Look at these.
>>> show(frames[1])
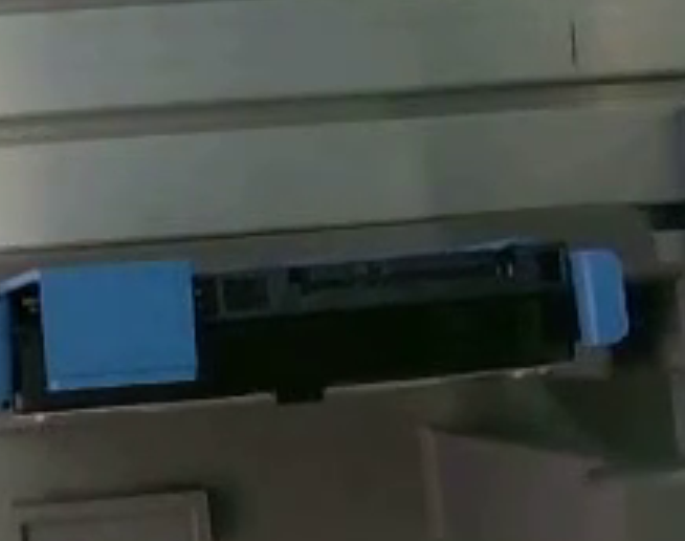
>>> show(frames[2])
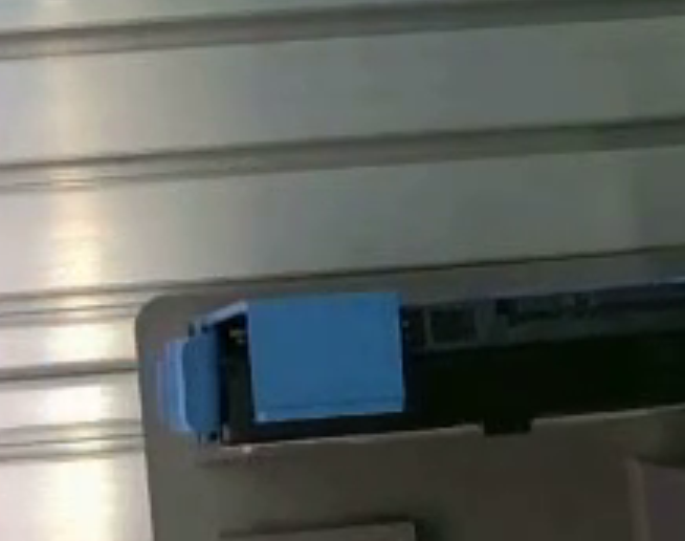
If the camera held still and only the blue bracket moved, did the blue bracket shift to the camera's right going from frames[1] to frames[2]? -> yes
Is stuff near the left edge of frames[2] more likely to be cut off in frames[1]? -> yes
